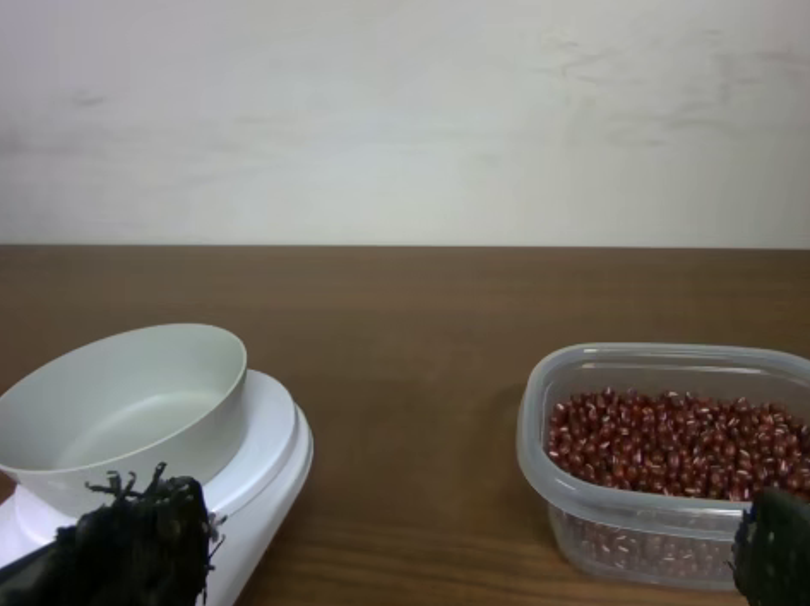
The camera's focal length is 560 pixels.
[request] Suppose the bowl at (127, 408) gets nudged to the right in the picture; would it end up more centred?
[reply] yes
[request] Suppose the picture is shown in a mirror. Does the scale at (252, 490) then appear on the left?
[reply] no
